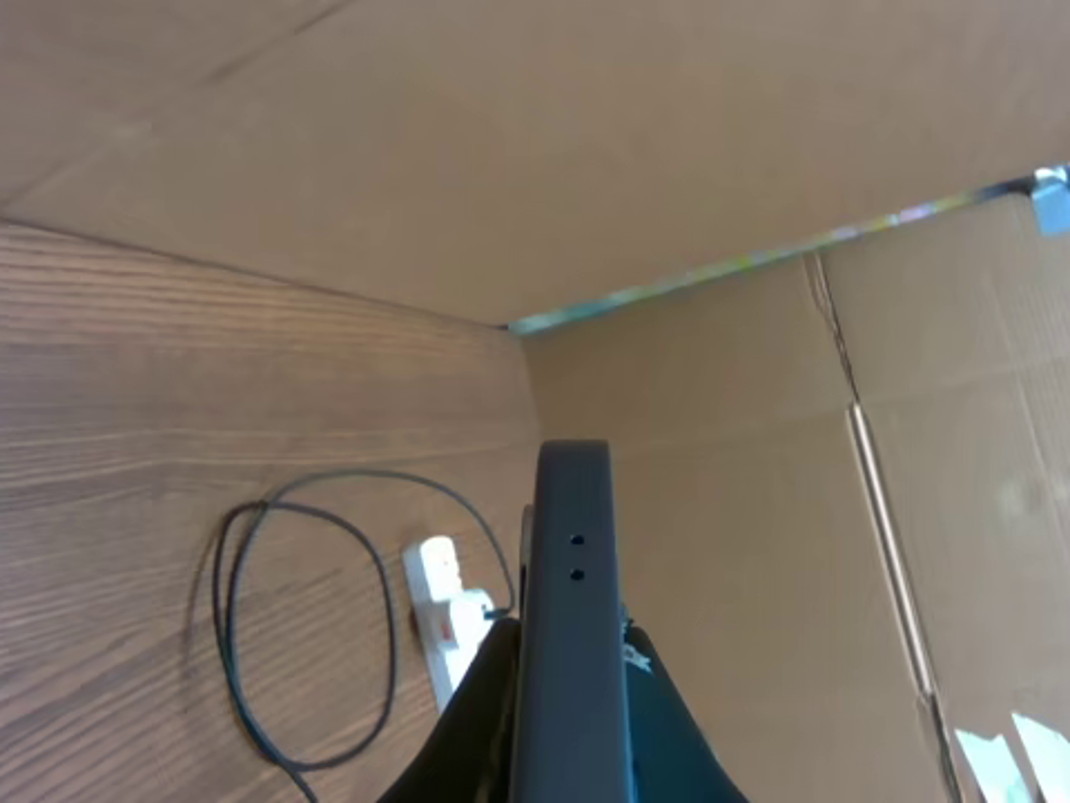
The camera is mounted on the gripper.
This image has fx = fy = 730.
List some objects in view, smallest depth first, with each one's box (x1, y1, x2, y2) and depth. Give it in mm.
white power strip: [403, 535, 495, 712]; 670 mm
brown cardboard sheet: [526, 261, 945, 801]; 988 mm

